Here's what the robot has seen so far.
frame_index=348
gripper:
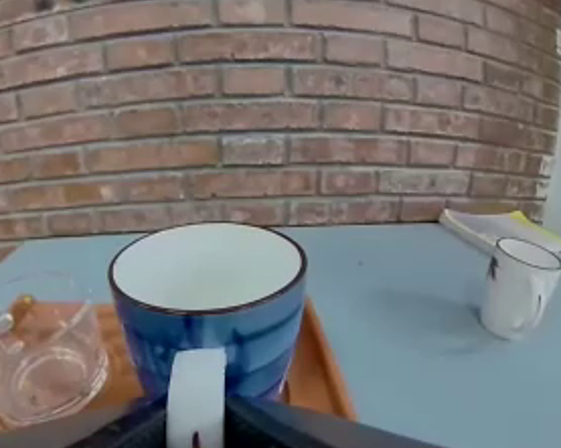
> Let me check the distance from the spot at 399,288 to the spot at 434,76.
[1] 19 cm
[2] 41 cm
[2] 41 cm
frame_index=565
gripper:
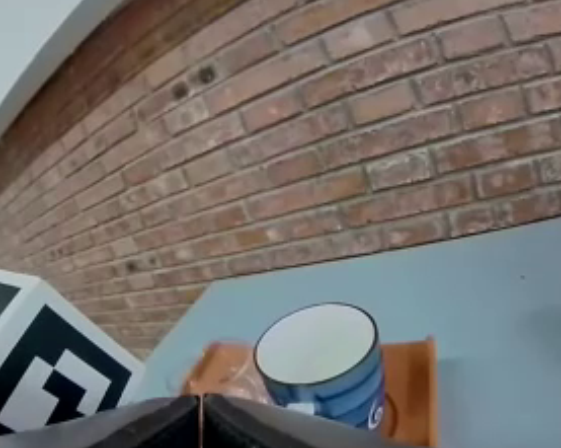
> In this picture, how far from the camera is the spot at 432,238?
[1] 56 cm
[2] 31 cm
[1] 56 cm
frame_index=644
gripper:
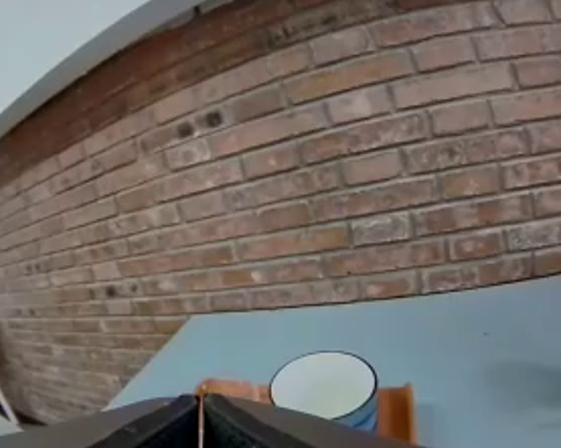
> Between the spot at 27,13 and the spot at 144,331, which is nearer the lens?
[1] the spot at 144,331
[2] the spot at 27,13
[2] the spot at 27,13
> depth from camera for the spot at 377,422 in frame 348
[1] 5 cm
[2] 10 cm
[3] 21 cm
[3] 21 cm
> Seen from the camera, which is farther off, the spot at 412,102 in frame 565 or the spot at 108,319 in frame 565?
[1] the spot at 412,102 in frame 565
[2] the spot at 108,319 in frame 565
[2] the spot at 108,319 in frame 565
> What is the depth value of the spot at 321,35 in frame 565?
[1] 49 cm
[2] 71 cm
[1] 49 cm
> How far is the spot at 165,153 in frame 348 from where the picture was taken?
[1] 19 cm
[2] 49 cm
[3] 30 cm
[2] 49 cm
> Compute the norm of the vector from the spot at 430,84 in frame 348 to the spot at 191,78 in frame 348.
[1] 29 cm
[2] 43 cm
[2] 43 cm
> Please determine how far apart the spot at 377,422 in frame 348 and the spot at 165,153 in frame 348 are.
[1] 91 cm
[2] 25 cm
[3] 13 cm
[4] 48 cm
[4] 48 cm
